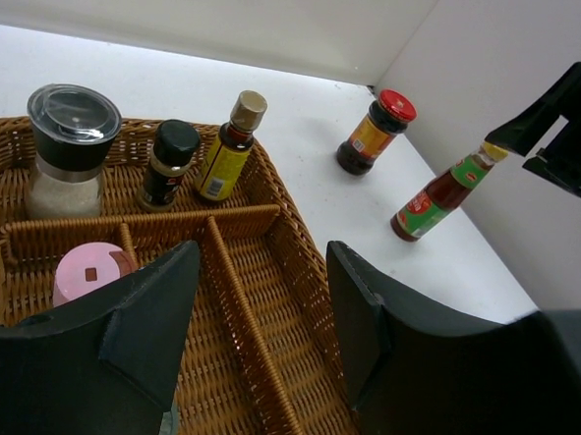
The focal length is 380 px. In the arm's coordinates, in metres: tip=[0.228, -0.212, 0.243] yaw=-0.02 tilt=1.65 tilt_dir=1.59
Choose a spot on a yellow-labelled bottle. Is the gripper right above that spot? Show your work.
Yellow-labelled bottle: pixel (226, 157)
Where the gripper would land: (142, 411)
Offset right in the image ≈ 0.015 m
Offset up in the image ≈ 0.212 m
Image right, in the arm's axes = (cos(yaw), sin(yaw)) = (cos(-0.02), sin(-0.02)) = (1.000, -0.020)
Image up, in the arm's axes = (-sin(yaw), cos(yaw)) = (0.020, 1.000)
Move = offset right × image right + offset up × image up = 0.015 × (1.000, -0.020) + 0.212 × (0.020, 1.000) = (0.019, 0.212) m
Target = tip + move = (0.228, -0.212) + (0.019, 0.212) = (0.247, 0.000) m
Length of the move = √(0.019² + 0.212²) = 0.213 m
Lined up (within 0.02 m)? 0.213 ≥ 0.02, so no
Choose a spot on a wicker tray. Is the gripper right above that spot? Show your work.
Wicker tray: pixel (261, 368)
Where the gripper would land: (142, 411)
Offset right in the image ≈ 0.080 m
Offset up in the image ≈ 0.032 m
Image right, in the arm's axes = (cos(yaw), sin(yaw)) = (cos(-0.02), sin(-0.02)) = (1.000, -0.020)
Image up, in the arm's axes = (-sin(yaw), cos(yaw)) = (0.020, 1.000)
Move = offset right × image right + offset up × image up = 0.080 × (1.000, -0.020) + 0.032 × (0.020, 1.000) = (0.081, 0.030) m
Target = tip + move = (0.228, -0.212) + (0.081, 0.030) = (0.309, -0.182) m
Length of the move = √(0.081² + 0.030²) = 0.086 m
Lined up (within 0.02 m)? 0.086 ≥ 0.02, so no
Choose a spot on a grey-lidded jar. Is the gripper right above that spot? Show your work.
Grey-lidded jar: pixel (76, 121)
Where the gripper would land: (142, 411)
Offset right in the image ≈ -0.109 m
Offset up in the image ≈ 0.143 m
Image right, in the arm's axes = (cos(yaw), sin(yaw)) = (cos(-0.02), sin(-0.02)) = (1.000, -0.020)
Image up, in the arm's axes = (-sin(yaw), cos(yaw)) = (0.020, 1.000)
Move = offset right × image right + offset up × image up = -0.109 × (1.000, -0.020) + 0.143 × (0.020, 1.000) = (-0.106, 0.145) m
Target = tip + move = (0.228, -0.212) + (-0.106, 0.145) = (0.122, -0.067) m
Length of the move = √((-0.106)² + 0.145²) = 0.180 m
Lined up (within 0.02 m)? 0.180 ≥ 0.02, so no
